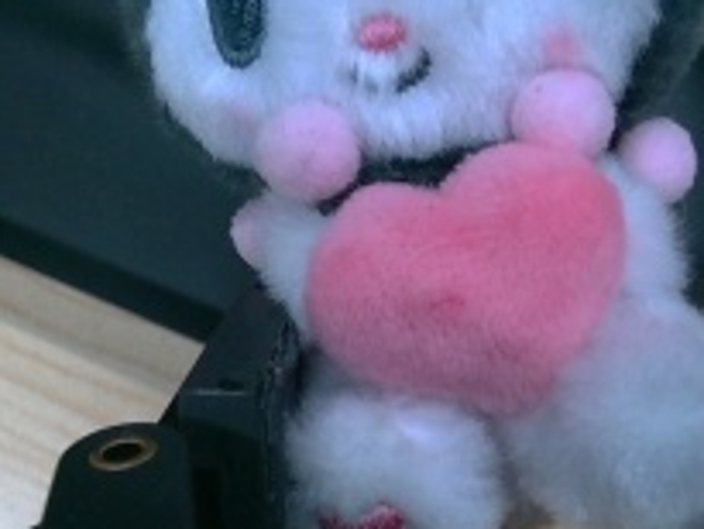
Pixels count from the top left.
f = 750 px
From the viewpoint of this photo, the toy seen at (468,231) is 71 mm away.
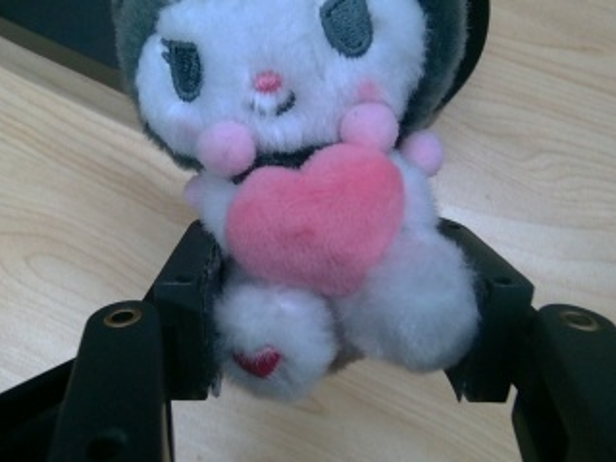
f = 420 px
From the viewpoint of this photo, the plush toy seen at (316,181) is 71 mm away.
